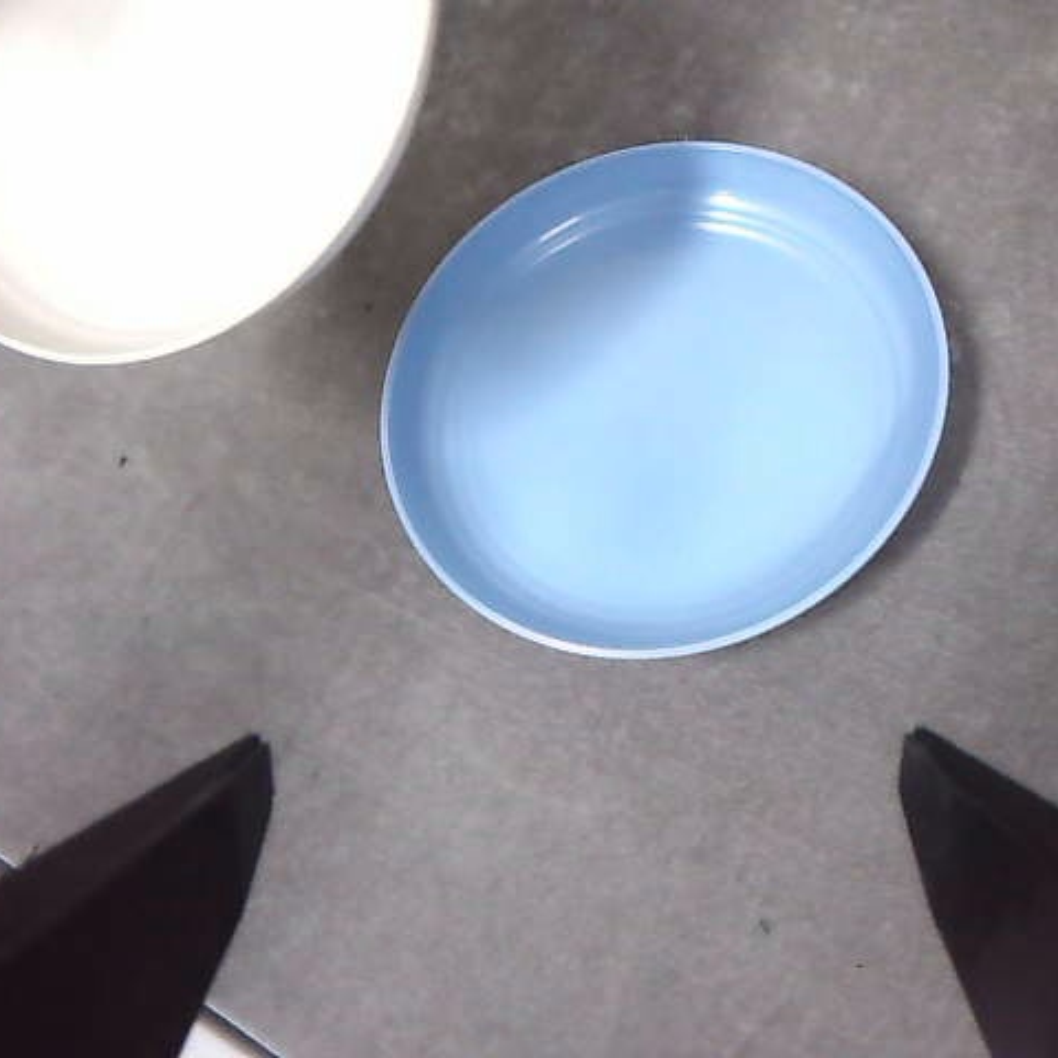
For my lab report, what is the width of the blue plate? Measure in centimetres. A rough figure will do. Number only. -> 20
